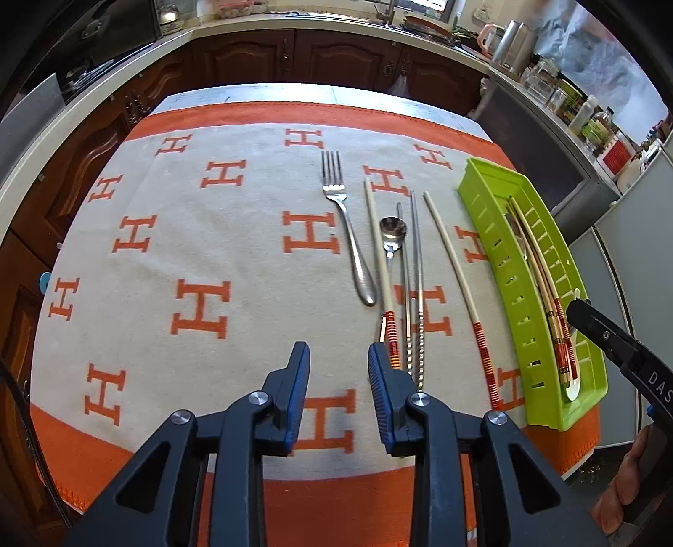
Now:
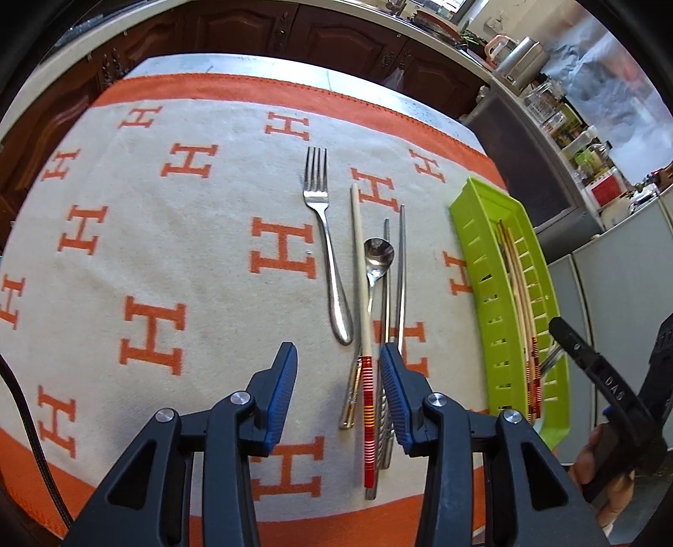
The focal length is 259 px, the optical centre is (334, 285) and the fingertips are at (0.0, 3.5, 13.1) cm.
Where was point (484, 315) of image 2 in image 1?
[501, 278]
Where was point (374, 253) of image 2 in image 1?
[389, 229]
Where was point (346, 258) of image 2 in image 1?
[365, 236]
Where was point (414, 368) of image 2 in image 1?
[437, 328]
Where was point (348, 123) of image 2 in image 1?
[355, 130]
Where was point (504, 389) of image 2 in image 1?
[529, 345]
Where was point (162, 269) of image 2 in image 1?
[208, 256]
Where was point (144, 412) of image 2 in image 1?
[191, 374]
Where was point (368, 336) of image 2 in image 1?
[390, 298]
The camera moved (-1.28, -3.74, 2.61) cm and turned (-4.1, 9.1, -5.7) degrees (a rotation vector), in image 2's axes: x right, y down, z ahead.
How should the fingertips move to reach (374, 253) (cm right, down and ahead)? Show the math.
Same point in image 1: (389, 229)
Lens distortion: small
Without the rotation = (389, 229) rotated by (4.1, -9.1, 5.7) degrees = (354, 214)
Parallax in y = 214 - 253 = -39 px
Pixels from centre = 214 - 285 = -71 px
Depth = (focal length * move down - pixels from centre * move ahead) / parallax = (259 * (-3.74) - (-71) * 2.61) / (-39) = (-968.66 - (-185.31)) / (-39) = -783.35 / (-39) = 20.1 cm
Right of the camera = (x - centre x) * depth / focal length = (374 - 334) * 20.1 / 259 = 3.1 cm
Down from the camera = (y - centre y) * depth / focal length = (253 - 285) * 20.1 / 259 = -2.5 cm
Offset = (right, down, depth) - fingertips = (3.1, -2.5, 20.1) - (0.0, 3.5, 13.1) = (3.1, -6.0, 7.0) cm
Between the fingers? no
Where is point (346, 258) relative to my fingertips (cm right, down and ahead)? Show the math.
Same point in image 1: (365, 236)
Lens distortion: small
Without the rotation = (365, 236) rotated by (4.1, -9.1, 5.7) degrees = (330, 218)
Parallax in y = 218 - 258 = -40 px
Pixels from centre = 218 - 285 = -67 px
Depth = (focal length * move down - pixels from centre * move ahead) / parallax = (259 * (-3.74) - (-67) * 2.61) / (-40) = (-968.66 - (-174.87)) / (-40) = -793.79 / (-40) = 19.8 cm
Right of the camera = (x - centre x) * depth / focal length = (346 - 334) * 19.8 / 259 = 0.9 cm
Down from the camera = (y - centre y) * depth / focal length = (258 - 285) * 19.8 / 259 = -2.1 cm
Offset = (right, down, depth) - fingertips = (0.9, -2.1, 19.8) - (0.0, 3.5, 13.1) = (0.9, -5.6, 6.7) cm
Between the fingers? no
